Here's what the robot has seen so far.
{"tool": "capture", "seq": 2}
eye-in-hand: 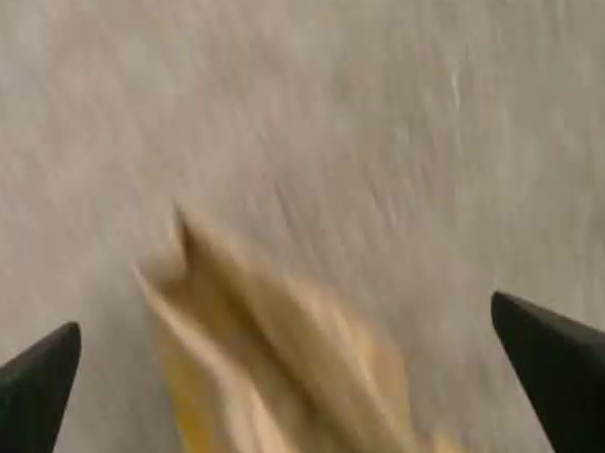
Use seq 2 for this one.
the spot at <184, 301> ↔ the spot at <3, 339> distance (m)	0.067
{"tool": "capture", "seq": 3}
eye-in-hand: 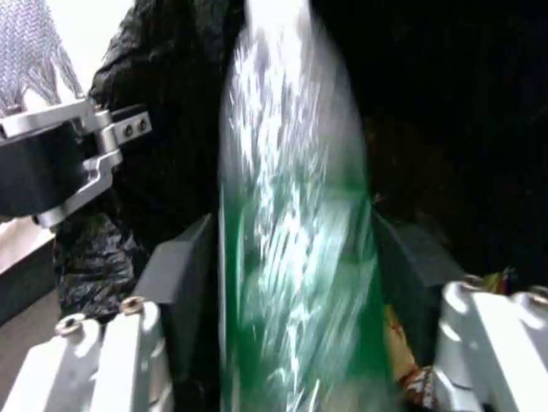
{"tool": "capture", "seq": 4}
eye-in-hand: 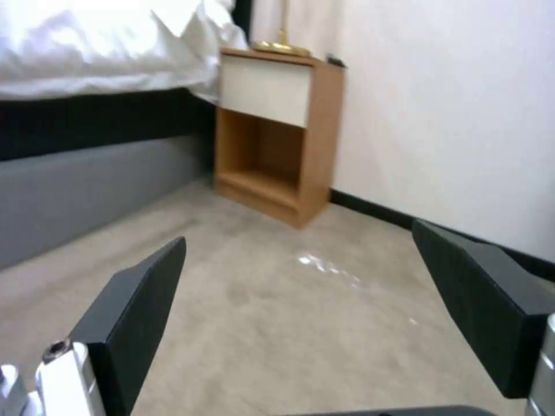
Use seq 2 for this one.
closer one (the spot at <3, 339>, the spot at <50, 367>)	spot at <50, 367>
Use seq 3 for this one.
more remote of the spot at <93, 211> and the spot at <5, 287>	spot at <5, 287>
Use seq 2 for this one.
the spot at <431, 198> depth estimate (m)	0.191
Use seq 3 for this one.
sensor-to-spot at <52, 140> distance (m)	0.139
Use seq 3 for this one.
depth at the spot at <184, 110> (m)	0.217
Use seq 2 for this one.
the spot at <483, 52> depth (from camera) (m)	0.214
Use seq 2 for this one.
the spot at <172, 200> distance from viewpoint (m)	0.186
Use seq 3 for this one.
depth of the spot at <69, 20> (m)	0.416
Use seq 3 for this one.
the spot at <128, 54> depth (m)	0.189
